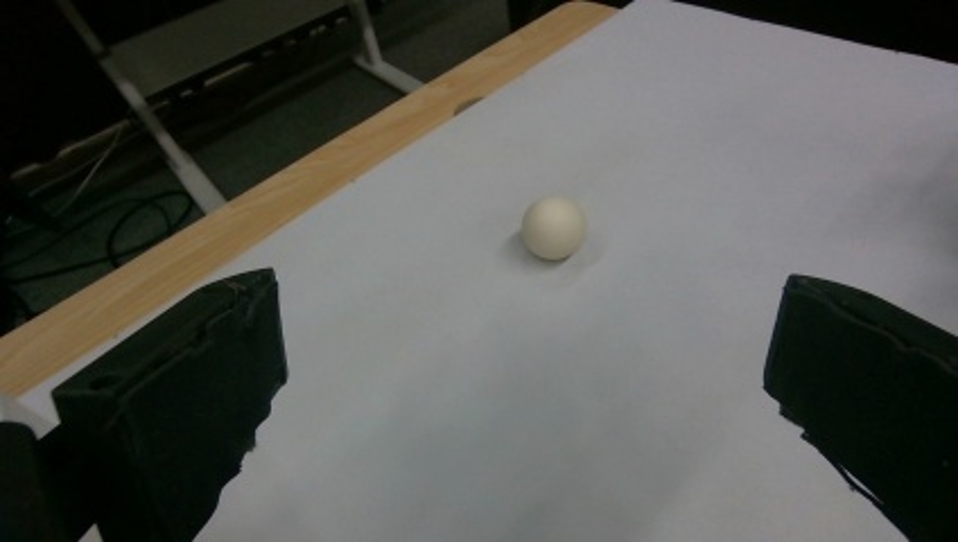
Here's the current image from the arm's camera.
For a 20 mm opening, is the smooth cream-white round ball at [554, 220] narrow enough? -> No
